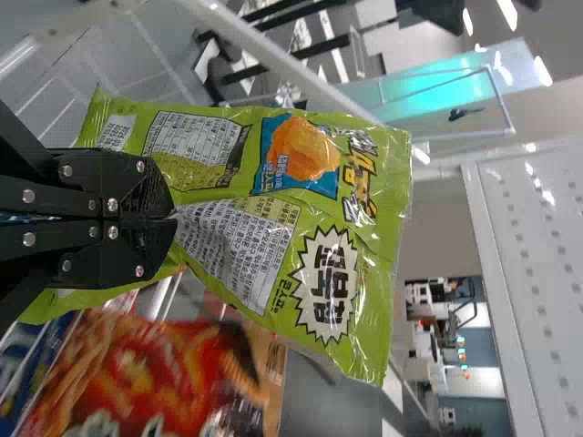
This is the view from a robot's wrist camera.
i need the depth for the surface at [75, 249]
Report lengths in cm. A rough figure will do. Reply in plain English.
Along the camera's viewing axis, the surface at [75, 249] is 12 cm out.
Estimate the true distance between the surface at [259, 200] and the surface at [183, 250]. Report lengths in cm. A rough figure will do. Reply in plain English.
A straight line from the surface at [259, 200] to the surface at [183, 250] would be 5 cm long.
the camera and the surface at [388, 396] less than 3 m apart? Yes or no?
No
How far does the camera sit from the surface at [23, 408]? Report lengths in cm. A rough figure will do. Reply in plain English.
The surface at [23, 408] lies at roughly 31 cm from the camera.
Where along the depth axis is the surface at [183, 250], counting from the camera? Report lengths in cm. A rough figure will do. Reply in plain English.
The distance between the lens and the surface at [183, 250] is 18 cm.
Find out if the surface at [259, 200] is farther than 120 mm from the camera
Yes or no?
Yes
